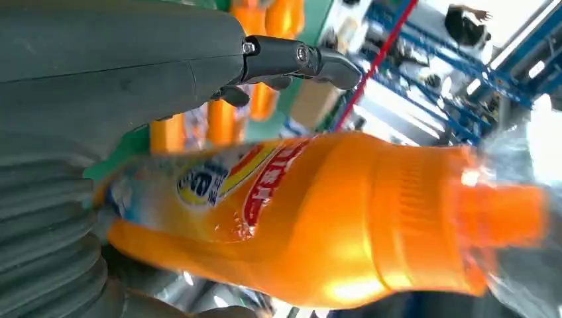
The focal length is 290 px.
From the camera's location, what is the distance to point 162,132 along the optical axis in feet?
1.212

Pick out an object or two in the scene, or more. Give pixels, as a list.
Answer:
- bottle [319, 219]

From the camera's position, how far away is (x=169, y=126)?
0.368m
